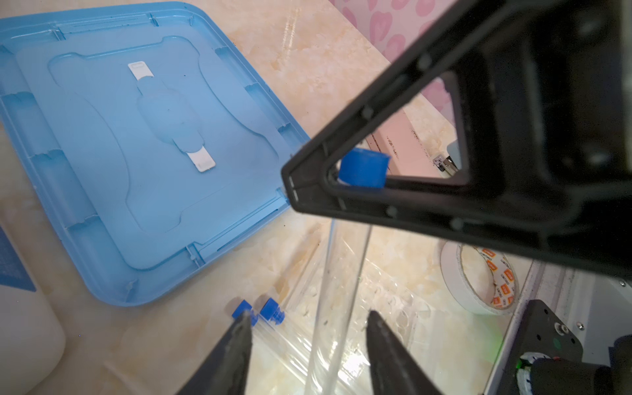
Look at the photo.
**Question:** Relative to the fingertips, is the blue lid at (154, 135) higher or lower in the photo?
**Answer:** Higher.

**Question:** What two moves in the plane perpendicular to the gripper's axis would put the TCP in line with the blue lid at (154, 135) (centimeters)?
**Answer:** 16.2 cm left / 3.6 cm up.

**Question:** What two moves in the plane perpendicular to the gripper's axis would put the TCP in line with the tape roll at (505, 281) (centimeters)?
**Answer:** 25.1 cm right / 12.5 cm down.

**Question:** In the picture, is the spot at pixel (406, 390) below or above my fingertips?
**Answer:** Below.

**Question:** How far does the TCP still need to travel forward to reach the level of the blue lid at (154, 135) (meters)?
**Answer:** Approx. 0.183 m.

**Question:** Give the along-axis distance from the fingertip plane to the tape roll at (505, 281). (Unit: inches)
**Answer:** Approx. 5.4 in.

